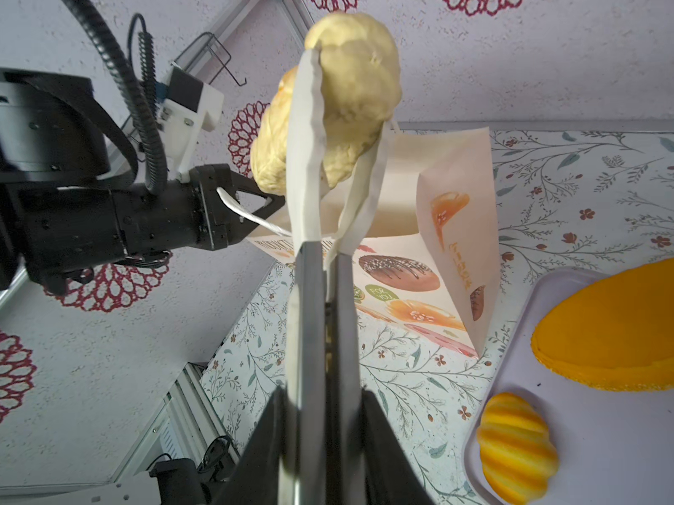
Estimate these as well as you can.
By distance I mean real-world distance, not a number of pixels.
| the spot at pixel (100, 150) ↔ the spot at pixel (650, 67) distance | 634 mm |
| the spot at pixel (132, 269) to the spot at pixel (90, 360) dist | 183 mm |
| closer to viewer the spot at pixel (100, 150) vs the spot at pixel (126, 371) | The spot at pixel (100, 150) |
| less depth (the spot at pixel (562, 21) vs the spot at pixel (353, 337)) | The spot at pixel (353, 337) |
| the spot at pixel (132, 269) distance from viewpoint | 529 mm |
